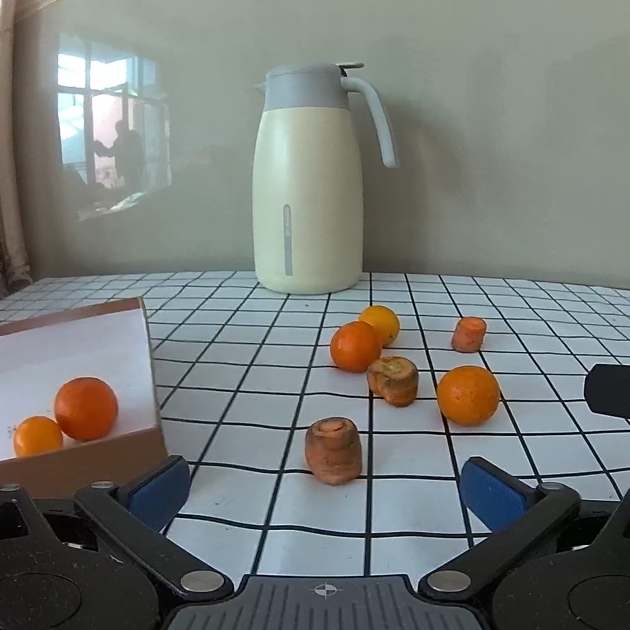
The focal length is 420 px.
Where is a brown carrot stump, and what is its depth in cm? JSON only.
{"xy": [331, 441], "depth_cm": 20.1}
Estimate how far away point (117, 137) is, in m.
0.544
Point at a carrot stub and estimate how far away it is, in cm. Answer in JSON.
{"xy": [468, 337], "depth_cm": 33.9}
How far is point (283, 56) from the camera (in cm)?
47.9
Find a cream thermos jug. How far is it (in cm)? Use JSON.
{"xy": [305, 179], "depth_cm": 42.6}
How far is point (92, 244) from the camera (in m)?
0.624
